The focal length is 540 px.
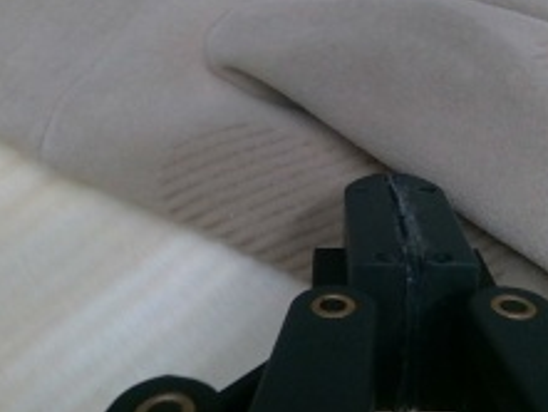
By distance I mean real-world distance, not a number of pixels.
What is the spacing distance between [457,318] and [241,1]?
0.324ft

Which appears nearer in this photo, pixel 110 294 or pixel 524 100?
pixel 524 100

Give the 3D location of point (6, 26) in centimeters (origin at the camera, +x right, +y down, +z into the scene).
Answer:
(-7.3, -5.0, 15.6)

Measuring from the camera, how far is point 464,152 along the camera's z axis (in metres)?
0.107

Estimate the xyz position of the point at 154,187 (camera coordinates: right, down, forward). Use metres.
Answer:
(-0.028, -0.005, 0.132)

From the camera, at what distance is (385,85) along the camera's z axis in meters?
0.115

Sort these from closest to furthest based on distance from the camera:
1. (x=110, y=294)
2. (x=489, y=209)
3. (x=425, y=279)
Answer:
1. (x=425, y=279)
2. (x=489, y=209)
3. (x=110, y=294)

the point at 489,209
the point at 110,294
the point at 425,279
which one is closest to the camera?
the point at 425,279

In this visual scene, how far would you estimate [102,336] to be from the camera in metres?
0.123

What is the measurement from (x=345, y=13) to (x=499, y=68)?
0.039 meters

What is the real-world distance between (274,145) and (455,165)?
3.8 cm

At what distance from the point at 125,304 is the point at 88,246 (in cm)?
1.7

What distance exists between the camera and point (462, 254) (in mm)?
80

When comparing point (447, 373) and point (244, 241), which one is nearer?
point (447, 373)

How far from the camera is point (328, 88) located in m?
0.117

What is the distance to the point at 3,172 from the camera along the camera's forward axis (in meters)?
0.141

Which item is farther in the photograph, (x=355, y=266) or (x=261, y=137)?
(x=261, y=137)

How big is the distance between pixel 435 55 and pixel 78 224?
0.297 feet

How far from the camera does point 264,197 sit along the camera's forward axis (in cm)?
10.8

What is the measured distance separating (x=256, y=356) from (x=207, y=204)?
34 millimetres

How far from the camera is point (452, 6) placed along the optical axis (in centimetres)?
11.8

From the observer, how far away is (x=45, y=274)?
130 millimetres

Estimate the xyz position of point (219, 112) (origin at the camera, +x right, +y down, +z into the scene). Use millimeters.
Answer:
(-12, -21, 121)
